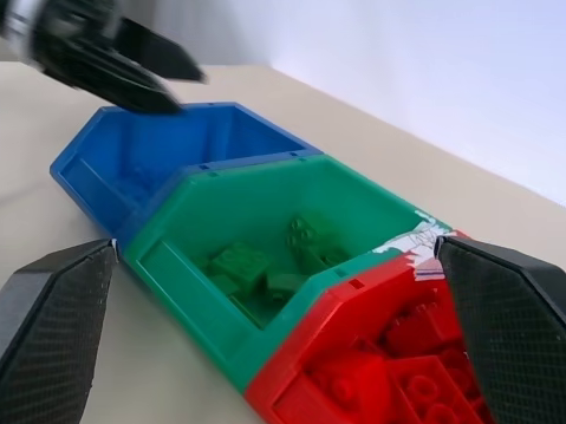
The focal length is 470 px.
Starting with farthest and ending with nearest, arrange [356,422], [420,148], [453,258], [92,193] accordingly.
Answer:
[420,148] → [92,193] → [356,422] → [453,258]

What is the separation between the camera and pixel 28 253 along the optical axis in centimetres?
30.2

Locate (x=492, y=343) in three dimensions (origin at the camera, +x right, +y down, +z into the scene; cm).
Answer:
(3.6, 2.3, 8.2)

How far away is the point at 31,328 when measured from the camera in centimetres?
6.2

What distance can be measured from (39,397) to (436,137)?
0.796m

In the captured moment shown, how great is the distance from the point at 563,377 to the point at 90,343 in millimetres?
75

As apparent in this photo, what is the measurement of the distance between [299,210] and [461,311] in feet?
0.931

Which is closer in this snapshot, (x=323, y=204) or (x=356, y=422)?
(x=356, y=422)

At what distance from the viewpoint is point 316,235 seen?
1.179 ft

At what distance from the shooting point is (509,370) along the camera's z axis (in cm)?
7.7

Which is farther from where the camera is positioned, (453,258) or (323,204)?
(323,204)

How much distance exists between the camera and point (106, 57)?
0.891 feet

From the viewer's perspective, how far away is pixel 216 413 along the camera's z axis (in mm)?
235

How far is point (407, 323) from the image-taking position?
0.269m

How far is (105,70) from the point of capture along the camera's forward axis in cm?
27.1

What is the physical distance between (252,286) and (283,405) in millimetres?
103

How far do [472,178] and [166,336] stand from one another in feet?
1.727

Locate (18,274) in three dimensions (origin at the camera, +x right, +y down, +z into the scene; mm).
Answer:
(-41, 10, 71)

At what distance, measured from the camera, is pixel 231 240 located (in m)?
0.334

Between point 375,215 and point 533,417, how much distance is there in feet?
0.933

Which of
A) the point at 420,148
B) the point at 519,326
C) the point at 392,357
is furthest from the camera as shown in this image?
the point at 420,148

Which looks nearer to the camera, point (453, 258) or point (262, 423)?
point (453, 258)

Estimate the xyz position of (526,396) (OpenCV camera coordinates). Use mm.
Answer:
(37, 28, 73)
